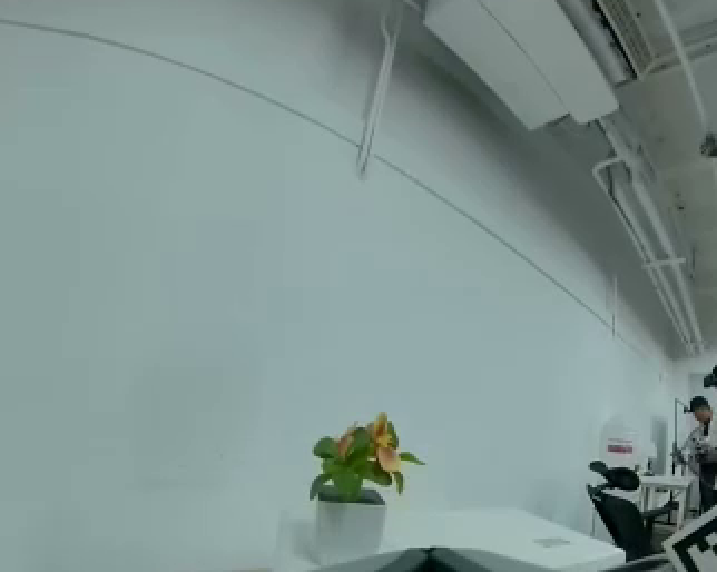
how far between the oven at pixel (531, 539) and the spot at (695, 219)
4.355 meters

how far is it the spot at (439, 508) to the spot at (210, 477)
0.815 meters

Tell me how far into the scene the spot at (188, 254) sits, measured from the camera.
0.873 meters

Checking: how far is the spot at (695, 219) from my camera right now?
2.733 meters

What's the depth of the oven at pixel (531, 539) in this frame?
0.307 meters

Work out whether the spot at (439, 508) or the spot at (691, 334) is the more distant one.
the spot at (691, 334)

